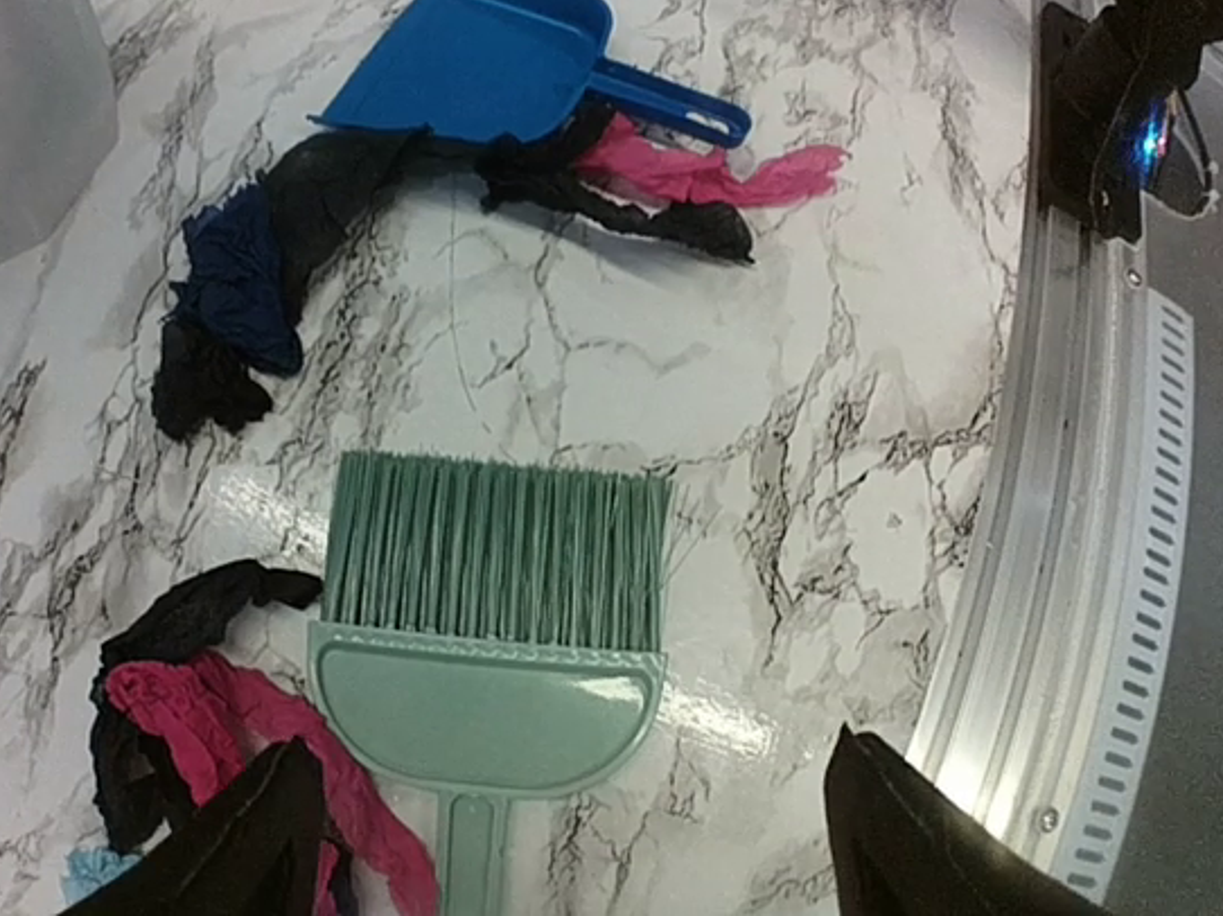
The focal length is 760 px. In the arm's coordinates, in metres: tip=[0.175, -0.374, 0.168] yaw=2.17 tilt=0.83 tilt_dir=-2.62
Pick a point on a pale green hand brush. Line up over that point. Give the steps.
Pale green hand brush: pixel (486, 657)
Where the gripper would land: (539, 730)
Gap right in the picture ≈ -0.017 m
Gap up in the picture ≈ 0.024 m
Picture right, in the arm's axes = (cos(yaw), sin(yaw)) = (cos(2.17), sin(2.17)) = (-0.564, 0.826)
Picture up, in the arm's axes = (-sin(yaw), cos(yaw)) = (-0.826, -0.564)
Move = gap right × picture right + gap up × picture up = -0.017 × (-0.564, 0.826) + 0.024 × (-0.826, -0.564) = (-0.010, -0.028) m
Target = tip + move = (0.175, -0.374) + (-0.010, -0.028) = (0.165, -0.402) m
Length of the move = √((-0.010)² + (-0.028)²) = 0.030 m
Lined up before moving (within 0.02 m)? 0.030 ≥ 0.02, so no
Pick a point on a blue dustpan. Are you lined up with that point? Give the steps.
Blue dustpan: pixel (490, 57)
Where the gripper would land: (539, 730)
Gap right in the picture ≈ -0.024 m
Gap up in the picture ≈ 0.294 m
Picture right, in the arm's axes = (cos(yaw), sin(yaw)) = (cos(2.17), sin(2.17)) = (-0.564, 0.826)
Picture up, in the arm's axes = (-sin(yaw), cos(yaw)) = (-0.826, -0.564)
Move = gap right × picture right + gap up × picture up = -0.024 × (-0.564, 0.826) + 0.294 × (-0.826, -0.564) = (-0.229, -0.186) m
Target = tip + move = (0.175, -0.374) + (-0.229, -0.186) = (-0.054, -0.560) m
Length of the move = √((-0.229)² + (-0.186)²) = 0.295 m
Lined up (within 0.02 m)? 0.295 ≥ 0.02, so no
